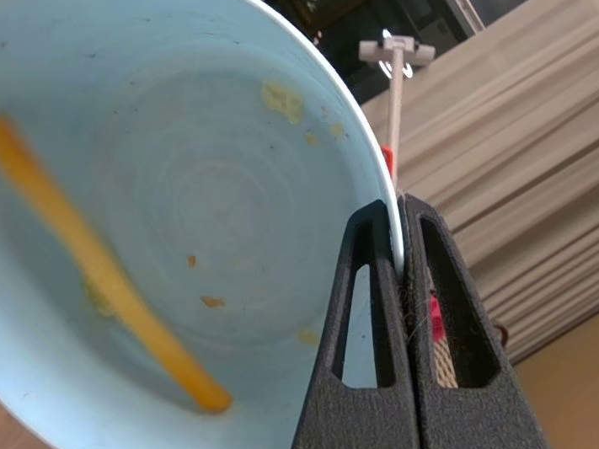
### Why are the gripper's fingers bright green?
They aren't green; the gripper's fingers are black.

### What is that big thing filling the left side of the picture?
It's a light blue bowl or plate with bits of food stuck to it.

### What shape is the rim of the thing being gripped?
Round

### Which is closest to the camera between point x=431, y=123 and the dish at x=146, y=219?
The dish at x=146, y=219

